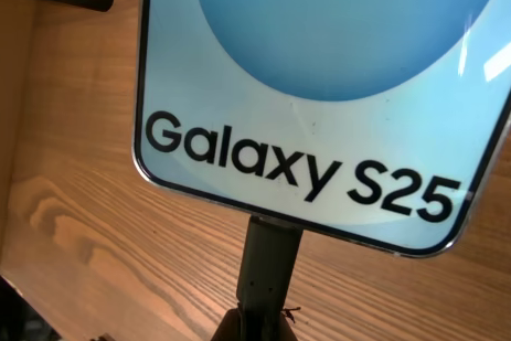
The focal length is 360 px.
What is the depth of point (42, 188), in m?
0.65
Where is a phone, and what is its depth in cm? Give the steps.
Position in the image: (329, 103)
Opposite edges: (135, 126), (508, 126)
Size in the image = 508 − 135 = 373 px
Physical size ≈ 6.5 cm
Depth = focal length × physical size ÷ size in the image = 360 × 6.5 ÷ 373 = 6.3 cm
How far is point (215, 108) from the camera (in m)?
0.07
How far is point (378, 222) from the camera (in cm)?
6.5
